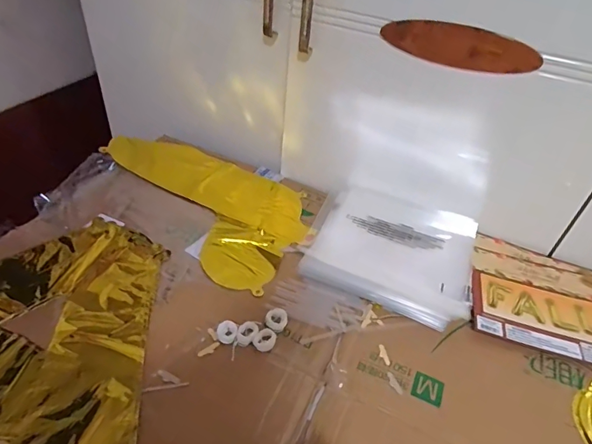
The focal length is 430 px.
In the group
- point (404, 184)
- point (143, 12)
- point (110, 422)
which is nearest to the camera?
point (110, 422)

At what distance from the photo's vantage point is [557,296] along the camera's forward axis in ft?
1.960

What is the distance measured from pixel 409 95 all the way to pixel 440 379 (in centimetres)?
40.7

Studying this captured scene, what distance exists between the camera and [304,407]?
455 mm

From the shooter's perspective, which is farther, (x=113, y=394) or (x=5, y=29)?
(x=5, y=29)

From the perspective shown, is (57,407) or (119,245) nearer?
(57,407)

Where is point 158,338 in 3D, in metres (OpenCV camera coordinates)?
(-0.161, 0.137, 0.498)

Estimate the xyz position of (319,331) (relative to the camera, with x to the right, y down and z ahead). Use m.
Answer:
(0.029, 0.134, 0.525)

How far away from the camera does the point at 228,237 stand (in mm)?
628

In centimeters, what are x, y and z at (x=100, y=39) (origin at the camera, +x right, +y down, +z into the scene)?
(-41.6, -38.8, 91.4)

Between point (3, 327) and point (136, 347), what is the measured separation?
0.154 metres

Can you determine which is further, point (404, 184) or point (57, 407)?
point (404, 184)

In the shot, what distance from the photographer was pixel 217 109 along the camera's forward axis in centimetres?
82.0

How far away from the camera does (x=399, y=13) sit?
684 millimetres

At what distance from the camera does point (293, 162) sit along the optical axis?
2.468ft

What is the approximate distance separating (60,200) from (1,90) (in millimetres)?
703

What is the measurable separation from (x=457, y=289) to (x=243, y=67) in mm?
501

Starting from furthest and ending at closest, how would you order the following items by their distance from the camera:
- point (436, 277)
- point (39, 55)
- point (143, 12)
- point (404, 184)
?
point (39, 55)
point (143, 12)
point (404, 184)
point (436, 277)

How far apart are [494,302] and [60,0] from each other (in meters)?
1.265

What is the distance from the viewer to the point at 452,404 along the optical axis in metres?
0.472

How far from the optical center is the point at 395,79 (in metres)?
0.652

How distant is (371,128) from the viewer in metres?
0.691

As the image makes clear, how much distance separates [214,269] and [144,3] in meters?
0.689
